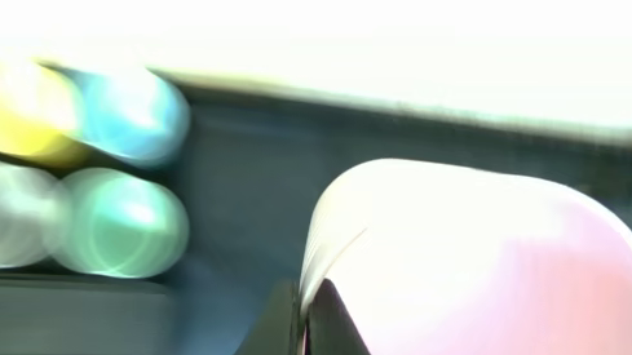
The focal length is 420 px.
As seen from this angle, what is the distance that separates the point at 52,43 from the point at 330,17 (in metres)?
0.21

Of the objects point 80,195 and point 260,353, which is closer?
point 260,353

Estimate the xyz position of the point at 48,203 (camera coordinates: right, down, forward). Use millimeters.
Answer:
(-199, 19, 294)

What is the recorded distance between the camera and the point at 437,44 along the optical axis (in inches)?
14.54

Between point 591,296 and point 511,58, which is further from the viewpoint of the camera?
point 511,58

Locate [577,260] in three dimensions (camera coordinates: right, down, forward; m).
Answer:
(0.071, 0.023, 0.121)

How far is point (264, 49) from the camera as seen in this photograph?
0.35 m

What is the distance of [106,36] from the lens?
12.01 inches

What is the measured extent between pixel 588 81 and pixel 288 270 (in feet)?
1.13

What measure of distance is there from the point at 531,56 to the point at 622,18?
68 millimetres

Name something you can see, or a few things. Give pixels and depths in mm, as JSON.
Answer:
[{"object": "black tray", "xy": [17, 331], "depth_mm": 309}, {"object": "pink cup", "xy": [484, 279], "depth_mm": 138}]

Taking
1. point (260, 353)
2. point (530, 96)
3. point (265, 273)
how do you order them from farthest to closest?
point (530, 96) → point (265, 273) → point (260, 353)

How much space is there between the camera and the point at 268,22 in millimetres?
322

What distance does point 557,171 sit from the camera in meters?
0.49

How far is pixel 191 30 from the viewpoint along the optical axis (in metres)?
0.32

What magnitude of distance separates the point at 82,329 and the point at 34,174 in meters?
0.13

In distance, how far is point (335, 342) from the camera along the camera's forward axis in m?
0.07

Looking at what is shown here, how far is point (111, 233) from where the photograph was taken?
1.031ft
